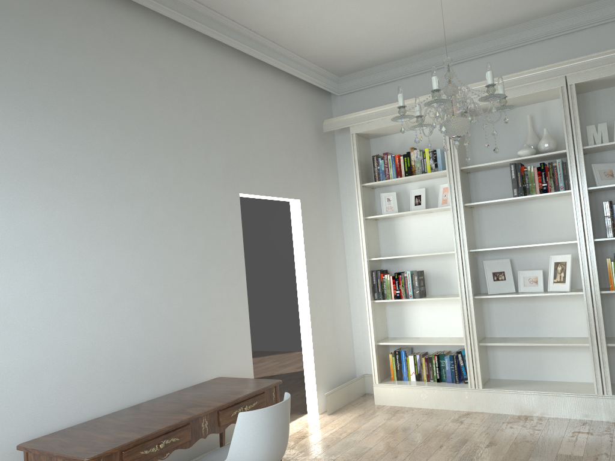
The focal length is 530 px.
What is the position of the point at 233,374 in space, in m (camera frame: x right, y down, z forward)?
(-0.55, 1.08, 3.98)

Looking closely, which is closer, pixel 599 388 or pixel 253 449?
pixel 253 449

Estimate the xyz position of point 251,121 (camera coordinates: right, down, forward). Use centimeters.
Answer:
(-48, -92, 451)

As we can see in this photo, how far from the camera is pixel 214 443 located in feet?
12.2

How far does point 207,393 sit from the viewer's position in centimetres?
323

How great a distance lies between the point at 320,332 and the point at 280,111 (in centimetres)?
211

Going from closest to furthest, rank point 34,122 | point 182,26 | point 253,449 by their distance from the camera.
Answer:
point 253,449 → point 34,122 → point 182,26

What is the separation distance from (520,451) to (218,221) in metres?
2.66

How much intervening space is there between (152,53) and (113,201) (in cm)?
111

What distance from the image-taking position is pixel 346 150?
5698 mm

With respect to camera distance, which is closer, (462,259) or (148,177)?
(148,177)

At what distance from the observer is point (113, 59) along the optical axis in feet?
11.0

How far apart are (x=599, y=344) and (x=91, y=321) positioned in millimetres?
3652

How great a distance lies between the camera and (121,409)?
3.12 m

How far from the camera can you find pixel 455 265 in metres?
5.07

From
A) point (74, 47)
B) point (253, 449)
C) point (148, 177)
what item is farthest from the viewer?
point (148, 177)

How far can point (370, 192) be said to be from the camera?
5429mm

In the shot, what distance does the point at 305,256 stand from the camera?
500 cm

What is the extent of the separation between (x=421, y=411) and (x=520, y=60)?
10.7ft

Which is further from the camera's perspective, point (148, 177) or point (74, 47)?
point (148, 177)

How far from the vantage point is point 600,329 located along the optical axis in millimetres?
4103

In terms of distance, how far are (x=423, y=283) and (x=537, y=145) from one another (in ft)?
5.22

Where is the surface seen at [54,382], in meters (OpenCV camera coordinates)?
(-1.32, 0.80, 2.79)
